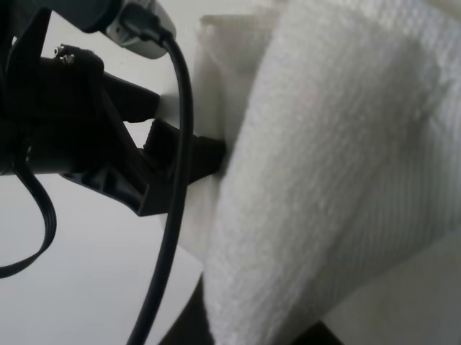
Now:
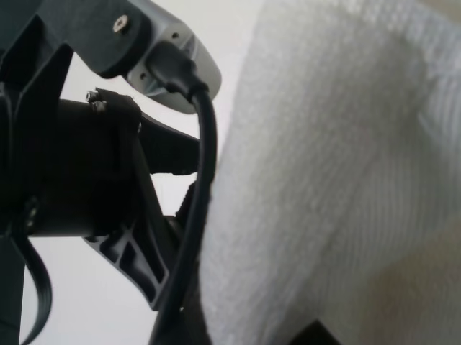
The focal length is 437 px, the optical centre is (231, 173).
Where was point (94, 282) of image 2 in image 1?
[17, 230]
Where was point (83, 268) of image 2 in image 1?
[5, 218]
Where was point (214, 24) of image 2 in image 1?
out of view
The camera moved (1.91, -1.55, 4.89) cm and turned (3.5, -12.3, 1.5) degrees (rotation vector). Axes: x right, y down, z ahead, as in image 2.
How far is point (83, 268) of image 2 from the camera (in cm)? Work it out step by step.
In image 1: (5, 218)
Lens distortion: small
Corrected for the turn = (5, 218) rotated by (-3.5, 12.3, -1.5) degrees = (114, 245)
Disparity in x = 114 - 83 = 31 px
Pixels from centre = 114 - 231 = -117 px
Depth = (focal length × move right - pixels from centre × move ahead) / disparity = (437 × 1.91 - (-117) × 4.89) / 31 = (834.67 - (-572.13)) / 31 = 1406.8 / 31 = 45.4 cm
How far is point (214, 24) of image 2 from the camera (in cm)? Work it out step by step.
In image 1: out of view, so can't triangulate
Depth ≈ 30.9 cm
